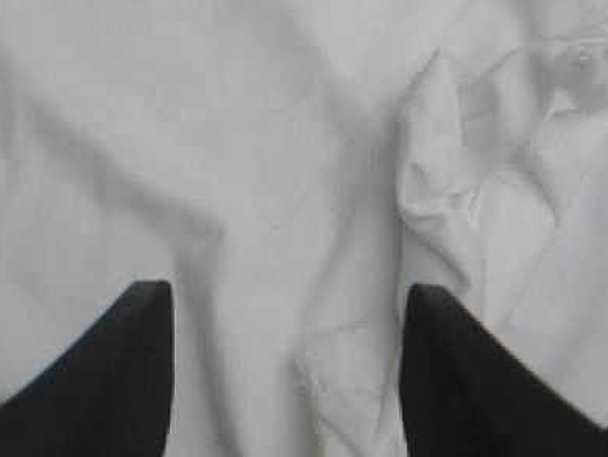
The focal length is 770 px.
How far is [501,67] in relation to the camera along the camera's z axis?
0.970 feet

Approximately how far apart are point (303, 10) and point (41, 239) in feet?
0.496

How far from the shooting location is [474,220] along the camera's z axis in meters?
0.307

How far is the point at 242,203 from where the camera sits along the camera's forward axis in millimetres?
318

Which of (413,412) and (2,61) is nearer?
(413,412)

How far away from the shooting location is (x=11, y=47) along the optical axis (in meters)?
0.342

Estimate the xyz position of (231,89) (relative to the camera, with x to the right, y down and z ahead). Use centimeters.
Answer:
(-3.2, -6.1, 33.2)

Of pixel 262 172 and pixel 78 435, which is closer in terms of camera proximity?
pixel 78 435

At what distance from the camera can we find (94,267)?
31.6 centimetres

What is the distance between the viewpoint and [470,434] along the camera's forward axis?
9.0cm

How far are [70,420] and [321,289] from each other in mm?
227

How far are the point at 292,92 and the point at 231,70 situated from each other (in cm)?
3.0

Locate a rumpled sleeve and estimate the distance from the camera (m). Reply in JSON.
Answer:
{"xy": [515, 142], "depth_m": 0.304}

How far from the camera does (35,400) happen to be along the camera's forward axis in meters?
0.086

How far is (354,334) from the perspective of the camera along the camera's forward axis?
29.7 centimetres

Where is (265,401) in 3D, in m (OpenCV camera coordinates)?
(-0.014, 0.063, 0.294)

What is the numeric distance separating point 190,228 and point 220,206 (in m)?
0.015
